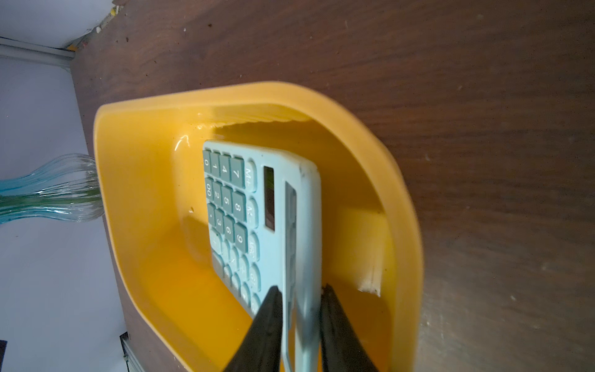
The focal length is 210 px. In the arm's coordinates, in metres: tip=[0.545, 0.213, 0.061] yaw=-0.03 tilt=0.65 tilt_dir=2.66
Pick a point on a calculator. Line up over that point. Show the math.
Calculator: pixel (261, 182)
Spot straight below the gripper: (336, 260)
Error right in the image ≈ -0.029 m
Error up in the image ≈ 0.047 m
Image right, in the arm's axes = (cos(yaw), sin(yaw)) = (cos(-0.03), sin(-0.03)) = (1.000, -0.030)
Image up, in the arm's axes = (-sin(yaw), cos(yaw)) = (0.030, 1.000)
Move = error right × image right + error up × image up = -0.029 × (1.000, -0.030) + 0.047 × (0.030, 1.000) = (-0.028, 0.048) m
New position = tip + move = (0.545, 0.213) + (-0.028, 0.048) = (0.517, 0.261) m
Distance to move = √((-0.028)² + 0.048²) = 0.056 m
Already lined up (within 0.02 m)? 0.056 ≥ 0.02, so no
